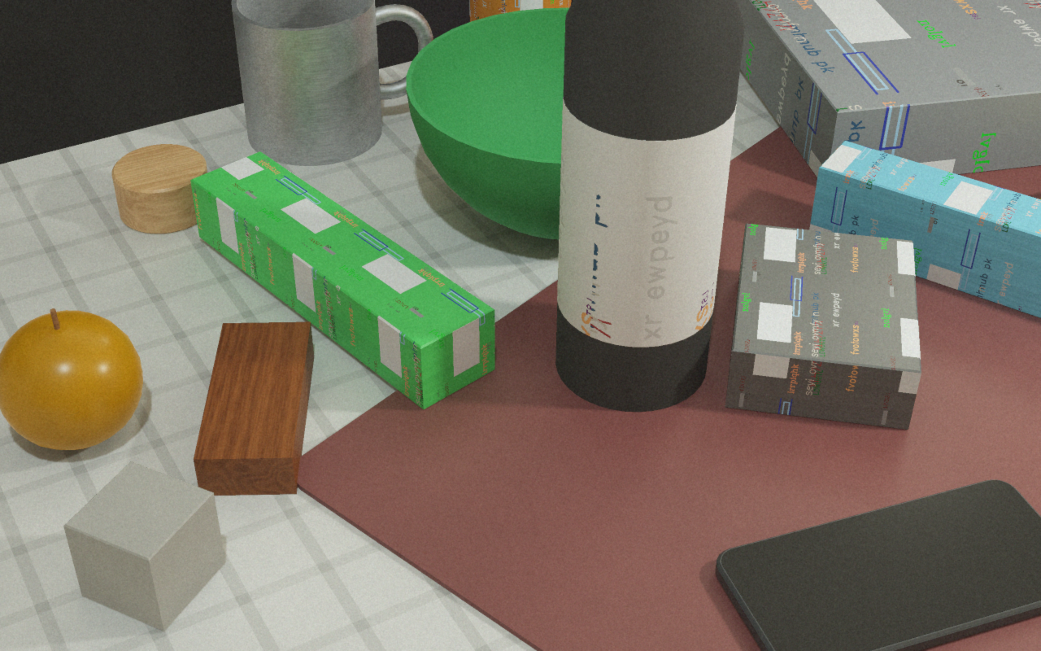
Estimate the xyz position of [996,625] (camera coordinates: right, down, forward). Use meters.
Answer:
(0.194, 0.122, 0.581)

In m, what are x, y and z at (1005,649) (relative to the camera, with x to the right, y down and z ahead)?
(0.195, 0.131, 0.575)

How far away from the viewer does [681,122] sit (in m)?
0.59

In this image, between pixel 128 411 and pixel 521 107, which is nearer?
pixel 128 411

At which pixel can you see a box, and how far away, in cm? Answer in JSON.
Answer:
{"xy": [346, 278], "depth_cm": 70.8}

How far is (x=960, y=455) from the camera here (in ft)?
2.19

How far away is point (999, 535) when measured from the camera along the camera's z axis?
2.014 feet

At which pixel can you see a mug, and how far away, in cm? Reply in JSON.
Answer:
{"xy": [315, 76], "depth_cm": 83.7}

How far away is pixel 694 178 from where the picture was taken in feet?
2.02

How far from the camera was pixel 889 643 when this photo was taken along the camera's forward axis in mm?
566

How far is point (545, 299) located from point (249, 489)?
200 mm

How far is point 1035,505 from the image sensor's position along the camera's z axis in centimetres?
64.0

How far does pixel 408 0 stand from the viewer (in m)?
1.17

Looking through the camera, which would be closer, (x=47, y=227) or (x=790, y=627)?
(x=790, y=627)

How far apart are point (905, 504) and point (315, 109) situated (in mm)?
421

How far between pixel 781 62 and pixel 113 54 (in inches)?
19.76

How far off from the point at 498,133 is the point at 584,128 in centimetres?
26.0

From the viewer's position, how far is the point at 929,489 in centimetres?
64.8
